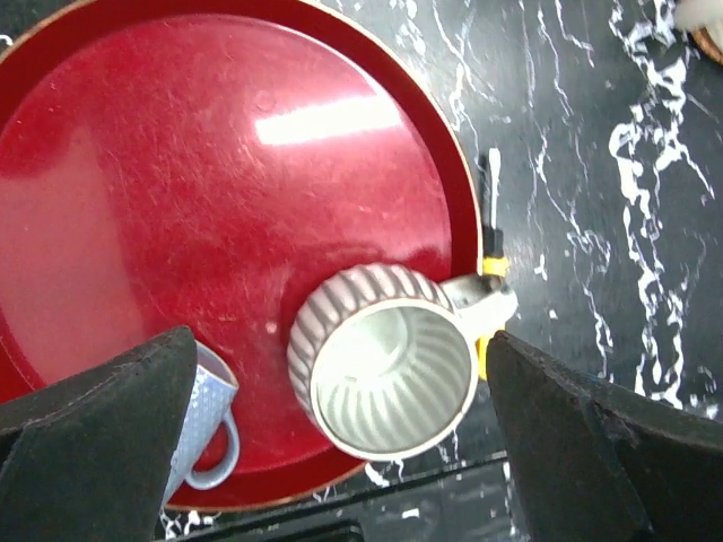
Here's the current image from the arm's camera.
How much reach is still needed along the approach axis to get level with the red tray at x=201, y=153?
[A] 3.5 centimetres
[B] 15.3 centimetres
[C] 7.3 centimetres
B
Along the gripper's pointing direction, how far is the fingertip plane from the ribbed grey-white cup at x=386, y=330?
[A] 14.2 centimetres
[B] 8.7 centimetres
B
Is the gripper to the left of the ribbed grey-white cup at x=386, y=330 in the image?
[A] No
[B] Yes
B
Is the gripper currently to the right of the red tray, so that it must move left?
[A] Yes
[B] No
A
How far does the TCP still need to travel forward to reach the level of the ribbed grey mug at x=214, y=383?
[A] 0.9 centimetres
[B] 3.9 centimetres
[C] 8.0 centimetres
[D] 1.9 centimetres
B
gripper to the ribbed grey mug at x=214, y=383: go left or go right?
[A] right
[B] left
B
